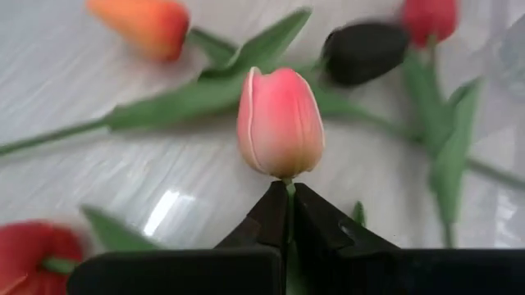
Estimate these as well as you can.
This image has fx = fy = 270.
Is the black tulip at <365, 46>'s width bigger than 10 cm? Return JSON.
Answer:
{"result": false}
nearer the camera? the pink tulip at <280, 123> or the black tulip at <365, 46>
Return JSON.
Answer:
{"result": "pink tulip"}
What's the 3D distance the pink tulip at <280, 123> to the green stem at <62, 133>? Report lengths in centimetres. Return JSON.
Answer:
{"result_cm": 10.7}
